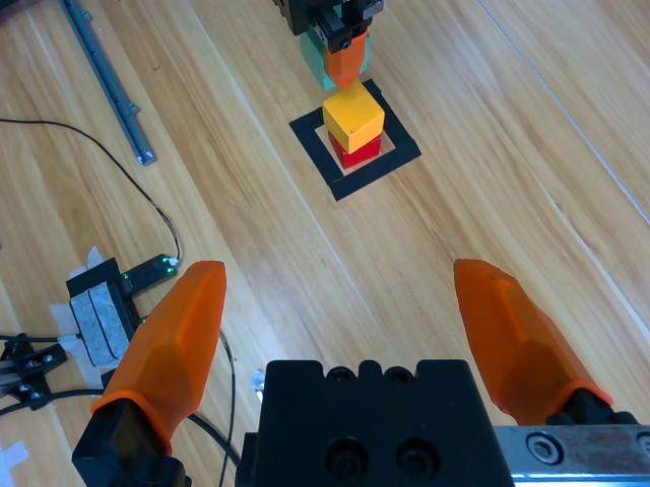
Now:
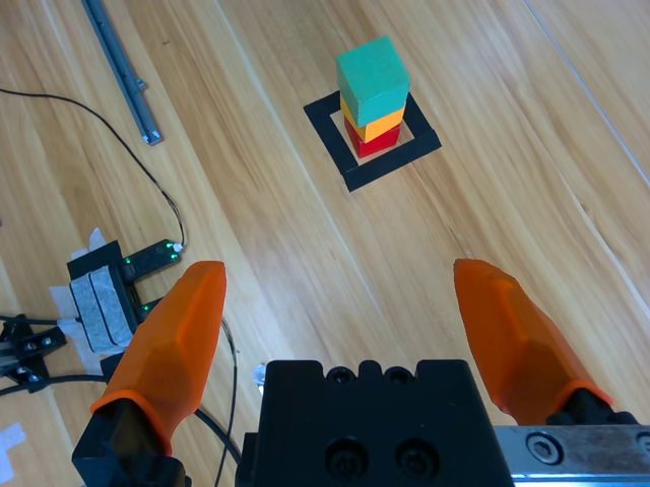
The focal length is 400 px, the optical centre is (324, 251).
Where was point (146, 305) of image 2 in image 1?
[144, 318]
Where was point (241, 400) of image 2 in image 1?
[240, 407]
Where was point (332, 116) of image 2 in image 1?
[317, 130]
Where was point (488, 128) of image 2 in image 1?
[464, 135]
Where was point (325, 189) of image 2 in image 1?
[313, 199]
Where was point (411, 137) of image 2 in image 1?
[392, 147]
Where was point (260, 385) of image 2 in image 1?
[258, 390]
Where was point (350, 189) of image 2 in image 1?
[337, 198]
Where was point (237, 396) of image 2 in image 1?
[236, 403]
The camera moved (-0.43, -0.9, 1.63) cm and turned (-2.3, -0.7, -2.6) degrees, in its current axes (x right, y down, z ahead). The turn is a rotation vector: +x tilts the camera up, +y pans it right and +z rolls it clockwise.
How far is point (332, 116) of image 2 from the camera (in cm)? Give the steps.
Match in image 1: (317, 130)
Lens distortion: small
With the camera's turn undone = (317, 130) rotated by (2.3, 0.7, 2.6) degrees = (328, 112)
Parallax in x = 328 - 332 = -4 px, too small to triangulate
Depth ~ 40.3 cm
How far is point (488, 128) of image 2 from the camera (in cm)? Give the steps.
Match in image 1: (464, 135)
Lens distortion: small
With the camera's turn undone = (464, 135) rotated by (2.3, 0.7, 2.6) degrees = (477, 124)
Parallax in x = 477 - 488 = -11 px
Pixels from centre = 477 - 324 = 153 px
Depth = (focal length * move right - pixels from centre * move ahead) / parallax = (400 * (-0.43) - 153 * 1.63) / (-11) = (-172 - 249.39) / (-11) = -421.39 / (-11) = 38.3 cm
